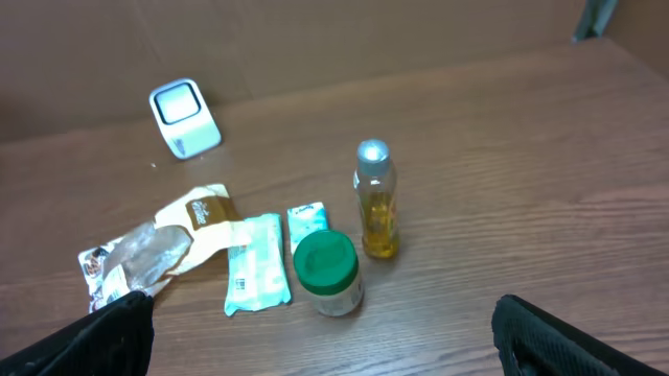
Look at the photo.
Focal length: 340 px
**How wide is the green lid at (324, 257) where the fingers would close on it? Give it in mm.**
62

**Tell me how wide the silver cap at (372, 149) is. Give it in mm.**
30

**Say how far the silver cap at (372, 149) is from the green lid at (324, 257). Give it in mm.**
118

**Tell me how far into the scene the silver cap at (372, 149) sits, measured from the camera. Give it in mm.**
322

